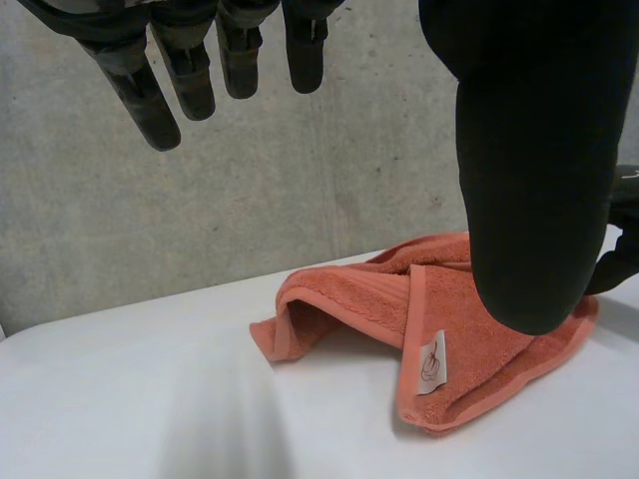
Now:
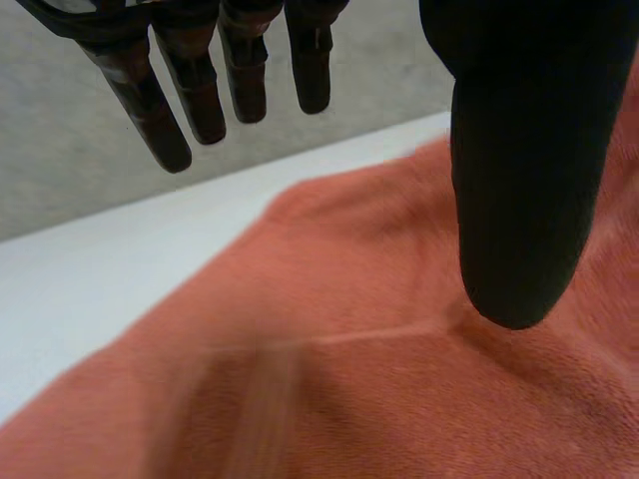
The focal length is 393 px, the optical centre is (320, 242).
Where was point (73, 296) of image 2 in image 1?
[206, 372]
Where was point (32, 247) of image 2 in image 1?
[167, 311]
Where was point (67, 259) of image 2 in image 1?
[198, 330]
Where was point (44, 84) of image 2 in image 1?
[200, 174]
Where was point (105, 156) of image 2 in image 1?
[236, 235]
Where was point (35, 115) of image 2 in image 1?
[189, 198]
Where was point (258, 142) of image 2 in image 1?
[369, 231]
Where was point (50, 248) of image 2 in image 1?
[182, 315]
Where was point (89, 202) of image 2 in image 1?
[216, 273]
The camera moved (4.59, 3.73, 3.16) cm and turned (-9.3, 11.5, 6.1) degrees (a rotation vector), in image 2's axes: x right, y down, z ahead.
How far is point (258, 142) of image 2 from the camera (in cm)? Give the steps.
Same point in image 1: (369, 231)
Lens distortion: small
Without the rotation = (369, 231) rotated by (9.3, -11.5, -6.1) degrees = (285, 165)
Parallax in x = 285 - 258 = 27 px
Pixels from centre = 285 - 320 = -35 px
Depth = (focal length * move right - pixels from centre * move ahead) / parallax = (393 * 4.59 - (-35) * 3.16) / 27 = (1803.87 - (-110.6)) / 27 = 1914.47 / 27 = 70.9 cm
